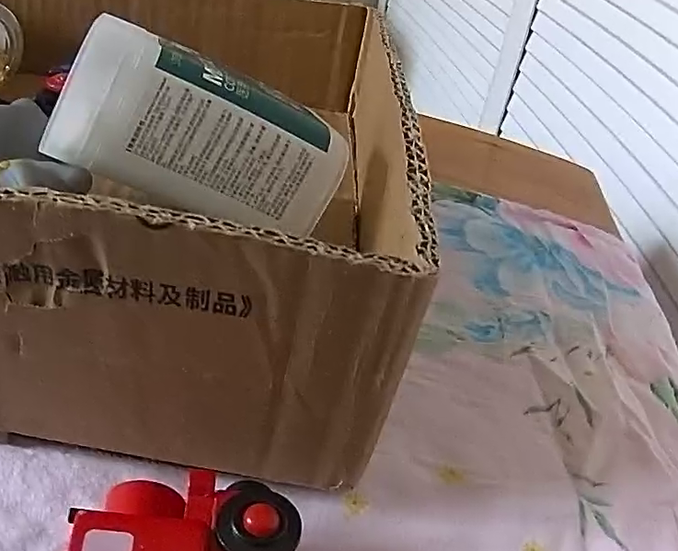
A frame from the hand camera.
Of pixel <649, 157> and pixel <485, 413>, the more distant from the viewpoint is pixel <649, 157>.
From the viewpoint, pixel <70, 30> is farther than pixel <2, 481> by approximately 177 millimetres.
The distance between the camera and pixel <637, 132> comes out to 509 millimetres.
Relative to the camera, pixel <348, 499> sits at a depth of 181 millimetres.
From pixel <2, 481> to pixel <324, 466> it is 85 millimetres.
Pixel <324, 466> sits 166 millimetres from the camera.
Taking depth into account, pixel <348, 499> and pixel <70, 30> are 286 millimetres apart.
